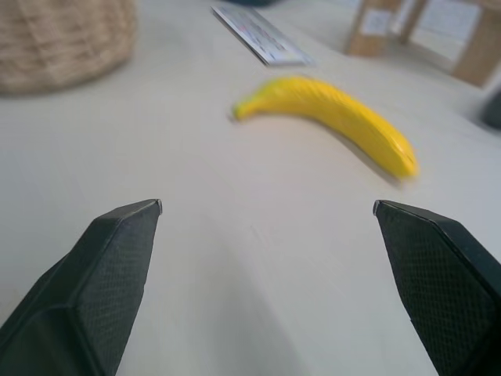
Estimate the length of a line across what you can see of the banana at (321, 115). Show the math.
Real span ≈ 13.3 cm
Edges: (256, 92), (411, 148)
Span in the image = √((411 − 256)² + (148 − 92)²) = 165 px
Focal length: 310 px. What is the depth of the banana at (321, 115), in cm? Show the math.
Distance from the camera = focal length × real span ÷ span in the image = 310 × 13.3 ÷ 165 = 25.0 cm
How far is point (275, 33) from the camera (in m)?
0.441
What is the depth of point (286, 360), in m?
0.138
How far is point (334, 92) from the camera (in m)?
0.260
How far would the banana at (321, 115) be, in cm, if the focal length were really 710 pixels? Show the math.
Distance from the camera = focal length × real span ÷ span in the image = 710 × 13.3 ÷ 165 = 57.2 cm
